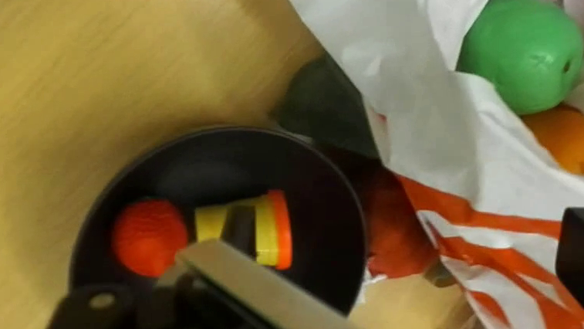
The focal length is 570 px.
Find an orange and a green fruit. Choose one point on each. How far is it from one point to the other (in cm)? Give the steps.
Orange: at (568, 134), depth ≈ 36.6 cm
Green fruit: at (524, 44), depth ≈ 35.9 cm
Gap in the image plane ≈ 6.5 cm
Depth gap = 36.6 − 35.9 = 0.7 cm
Total distance = √(gap in the image plane² + depth gap²) = √(6.5² + 0.7²) = 6.5 cm
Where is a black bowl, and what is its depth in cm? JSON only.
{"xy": [219, 165], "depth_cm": 36.3}
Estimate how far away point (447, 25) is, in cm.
34.3
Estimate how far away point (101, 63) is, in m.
0.33
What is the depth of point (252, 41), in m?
0.35
